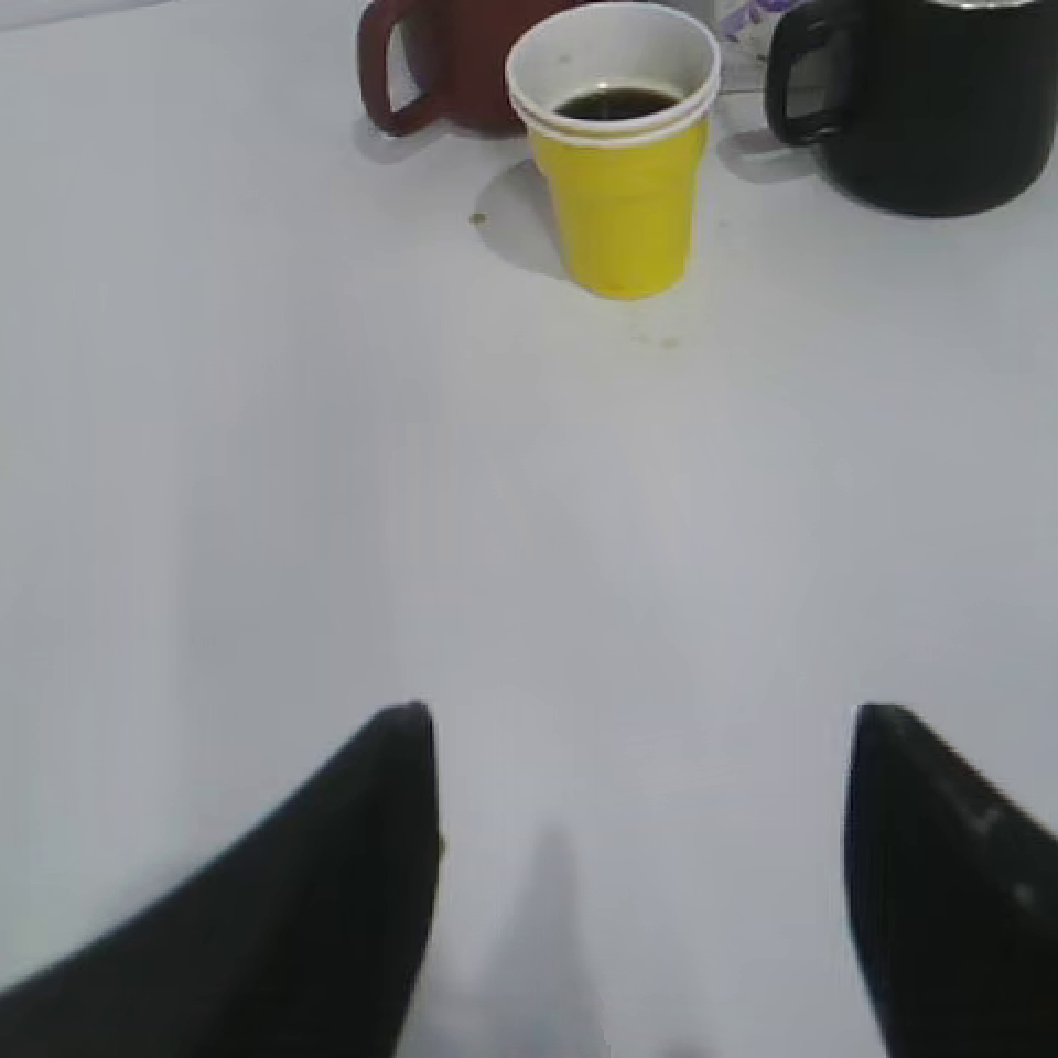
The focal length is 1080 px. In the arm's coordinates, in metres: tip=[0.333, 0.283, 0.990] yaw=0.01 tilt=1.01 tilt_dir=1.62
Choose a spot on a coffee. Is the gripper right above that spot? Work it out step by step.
Coffee: pixel (609, 104)
Spot straight below the gripper: below the image
Gap right in the image ~ -0.013 m
Gap up in the image ~ 0.303 m
Image right, in the arm's axes = (cos(yaw), sin(yaw)) = (cos(0.01), sin(0.01)) = (1.000, 0.010)
Image up, in the arm's axes = (-sin(yaw), cos(yaw)) = (-0.010, 1.000)
Move = gap right * image right + gap up * image up = -0.013 * (1.000, 0.010) + 0.303 * (-0.010, 1.000) = (-0.016, 0.303) m
Target = tip + move = (0.333, 0.283) + (-0.016, 0.303) = (0.317, 0.586) m
Distance to move = sqrt((-0.016)**2 + 0.303**2) = 0.303 m
Lined up (within 0.02 m)? 0.303 >= 0.02, so no
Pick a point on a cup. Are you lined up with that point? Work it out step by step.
Cup: pixel (620, 175)
Spot straight below the gripper: below the image
Gap right in the image ~ -0.008 m
Gap up in the image ~ 0.251 m
Image right, in the arm's axes = (cos(yaw), sin(yaw)) = (cos(0.01), sin(0.01)) = (1.000, 0.010)
Image up, in the arm's axes = (-sin(yaw), cos(yaw)) = (-0.010, 1.000)
Move = gap right * image right + gap up * image up = -0.008 * (1.000, 0.010) + 0.251 * (-0.010, 1.000) = (-0.011, 0.251) m
Target = tip + move = (0.333, 0.283) + (-0.011, 0.251) = (0.322, 0.534) m
Distance to move = sqrt((-0.011)**2 + 0.251**2) = 0.251 m
Lined up (within 0.02 m)? 0.251 >= 0.02, so no
